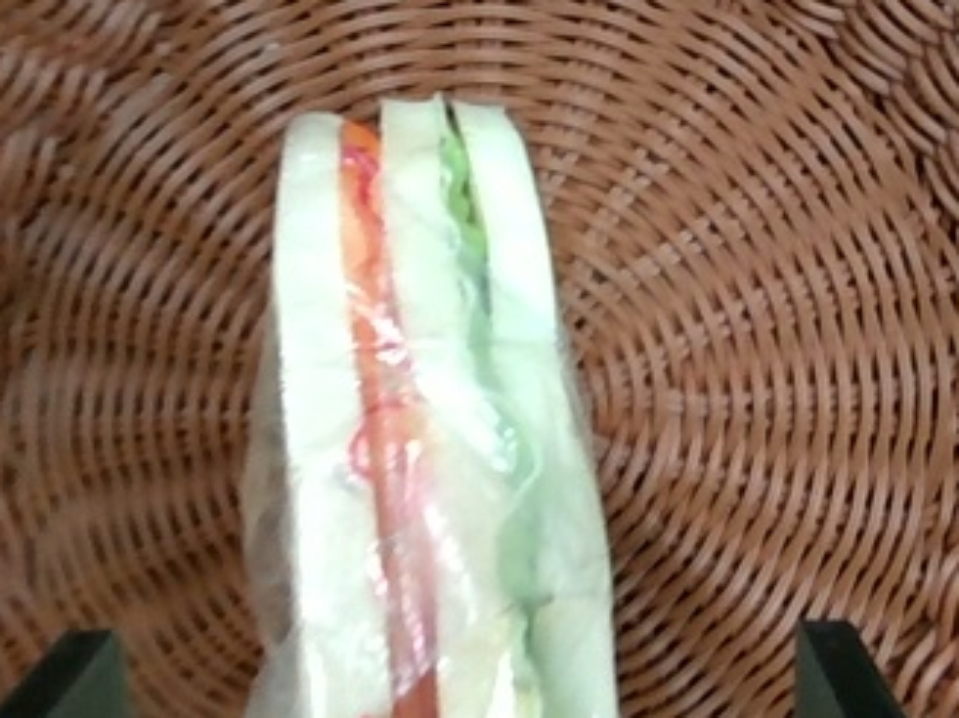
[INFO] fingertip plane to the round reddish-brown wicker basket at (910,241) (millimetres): 99
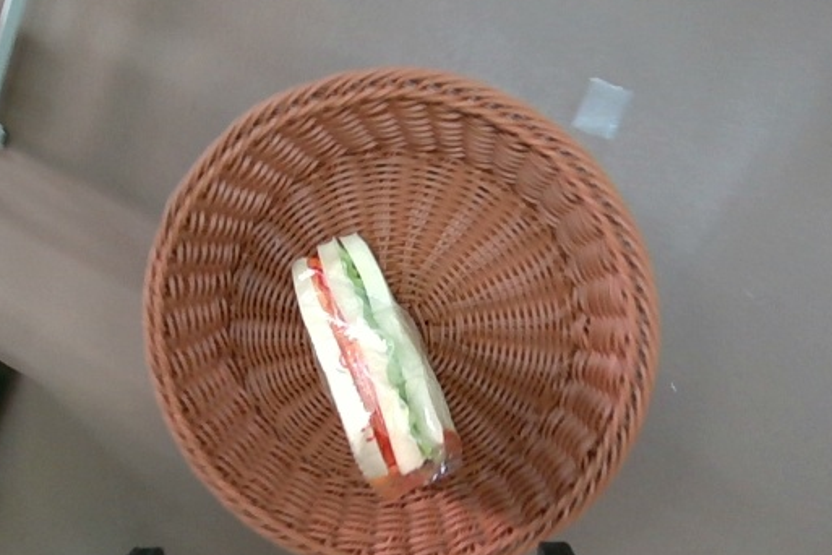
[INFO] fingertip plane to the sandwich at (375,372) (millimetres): 156
